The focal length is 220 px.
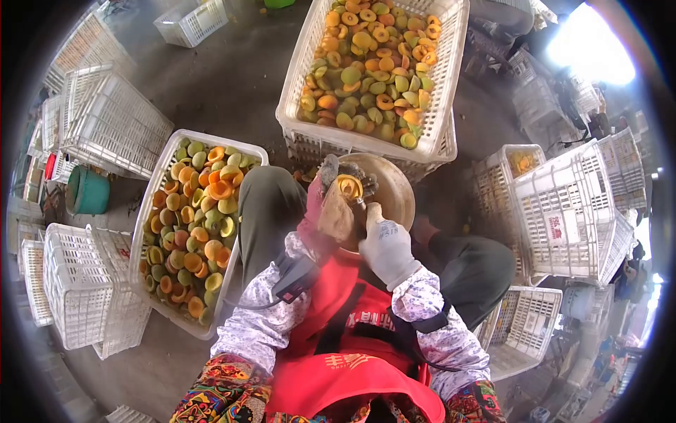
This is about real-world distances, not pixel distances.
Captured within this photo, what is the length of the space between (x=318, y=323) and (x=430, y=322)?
0.620 ft

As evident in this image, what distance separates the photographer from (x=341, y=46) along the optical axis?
43.8cm

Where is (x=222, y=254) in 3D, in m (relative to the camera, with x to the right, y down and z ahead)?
(-0.270, 0.074, 0.463)

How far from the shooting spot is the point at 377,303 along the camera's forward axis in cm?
39.4

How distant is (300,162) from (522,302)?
123.2 centimetres

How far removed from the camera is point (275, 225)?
0.345m

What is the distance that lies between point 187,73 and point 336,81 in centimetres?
87.0

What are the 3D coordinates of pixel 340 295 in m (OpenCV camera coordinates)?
(0.008, 0.139, 0.403)

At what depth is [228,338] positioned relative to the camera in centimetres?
23.8

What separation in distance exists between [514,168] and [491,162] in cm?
10.6

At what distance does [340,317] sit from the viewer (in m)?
0.358

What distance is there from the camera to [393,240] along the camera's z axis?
11.83 inches

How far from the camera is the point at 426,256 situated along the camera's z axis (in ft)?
1.979

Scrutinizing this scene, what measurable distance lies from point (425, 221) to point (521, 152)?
51.2cm

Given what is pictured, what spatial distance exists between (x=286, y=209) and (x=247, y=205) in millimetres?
66

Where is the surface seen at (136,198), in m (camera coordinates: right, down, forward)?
(-0.916, -0.114, 0.667)

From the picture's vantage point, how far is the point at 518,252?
0.555 m

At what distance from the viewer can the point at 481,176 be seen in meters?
0.684
